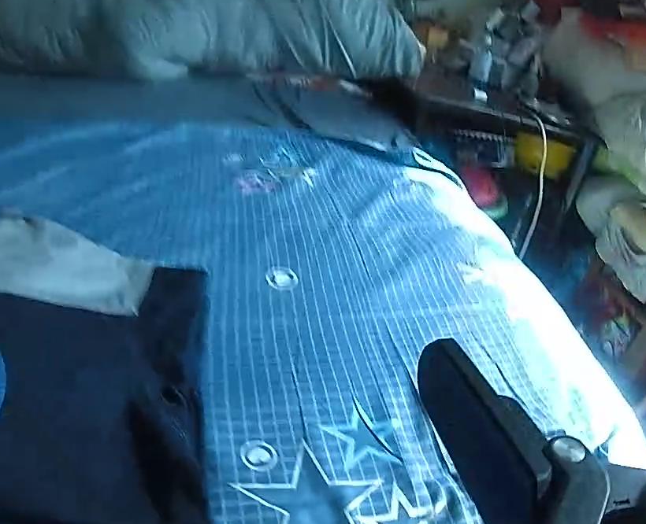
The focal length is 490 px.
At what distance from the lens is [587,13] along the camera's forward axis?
128.1cm

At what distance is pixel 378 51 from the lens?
1244mm

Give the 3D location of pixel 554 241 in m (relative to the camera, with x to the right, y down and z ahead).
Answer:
(0.812, -0.054, 1.556)

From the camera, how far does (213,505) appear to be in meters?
0.313

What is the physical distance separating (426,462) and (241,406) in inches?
6.55

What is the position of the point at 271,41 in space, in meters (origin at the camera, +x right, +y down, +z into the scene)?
(-0.120, -0.588, 1.203)

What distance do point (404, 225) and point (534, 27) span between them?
3.990ft

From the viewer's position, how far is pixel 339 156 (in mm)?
914

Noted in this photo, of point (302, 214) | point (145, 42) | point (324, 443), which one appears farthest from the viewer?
point (145, 42)

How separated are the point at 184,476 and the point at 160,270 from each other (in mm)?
245

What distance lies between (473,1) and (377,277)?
155.5 centimetres

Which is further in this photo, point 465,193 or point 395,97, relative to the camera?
point 395,97

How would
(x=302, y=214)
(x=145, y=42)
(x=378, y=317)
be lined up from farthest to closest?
(x=145, y=42)
(x=302, y=214)
(x=378, y=317)

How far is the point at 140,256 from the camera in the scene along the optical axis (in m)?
0.537

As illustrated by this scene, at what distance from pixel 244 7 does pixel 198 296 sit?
96.7cm

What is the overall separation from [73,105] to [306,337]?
0.786 meters

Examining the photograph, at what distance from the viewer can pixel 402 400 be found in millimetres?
440

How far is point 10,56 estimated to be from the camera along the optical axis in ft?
3.275

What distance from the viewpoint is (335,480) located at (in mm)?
356

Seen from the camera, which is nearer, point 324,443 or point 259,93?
point 324,443

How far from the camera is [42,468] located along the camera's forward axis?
28.3 centimetres

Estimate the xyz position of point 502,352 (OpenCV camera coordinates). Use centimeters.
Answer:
(20.5, 10.3, 51.7)

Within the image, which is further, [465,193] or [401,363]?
[465,193]
